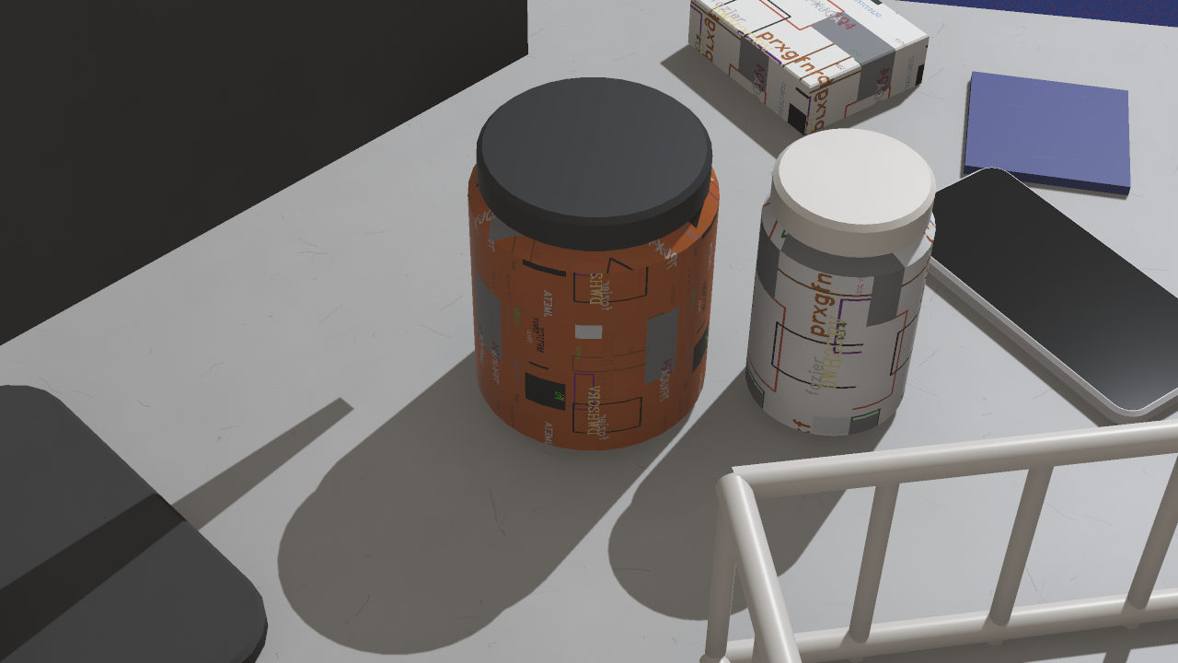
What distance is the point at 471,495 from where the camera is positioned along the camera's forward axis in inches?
25.67

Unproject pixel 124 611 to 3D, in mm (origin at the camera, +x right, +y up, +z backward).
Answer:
(-156, -94, -601)

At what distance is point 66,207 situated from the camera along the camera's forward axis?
542 mm

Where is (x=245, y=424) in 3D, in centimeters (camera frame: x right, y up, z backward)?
(-13.0, -3.5, -67.6)

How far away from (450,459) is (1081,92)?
1.172ft

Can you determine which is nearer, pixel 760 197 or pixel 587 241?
pixel 587 241

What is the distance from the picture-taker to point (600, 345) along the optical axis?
623mm

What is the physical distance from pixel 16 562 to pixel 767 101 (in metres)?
0.391

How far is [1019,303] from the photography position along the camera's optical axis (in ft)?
2.352

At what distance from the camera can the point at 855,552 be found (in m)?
0.635

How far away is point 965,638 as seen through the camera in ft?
1.964

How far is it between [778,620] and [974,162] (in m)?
0.354

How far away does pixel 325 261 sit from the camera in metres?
0.742

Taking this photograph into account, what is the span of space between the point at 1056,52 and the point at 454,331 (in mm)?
338

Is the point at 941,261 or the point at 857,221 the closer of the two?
the point at 857,221

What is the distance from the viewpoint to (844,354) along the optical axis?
0.637m

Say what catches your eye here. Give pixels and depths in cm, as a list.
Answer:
- phone (1058, 294): 72.1 cm
- jar (592, 261): 59.9 cm

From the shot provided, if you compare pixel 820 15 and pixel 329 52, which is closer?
pixel 329 52
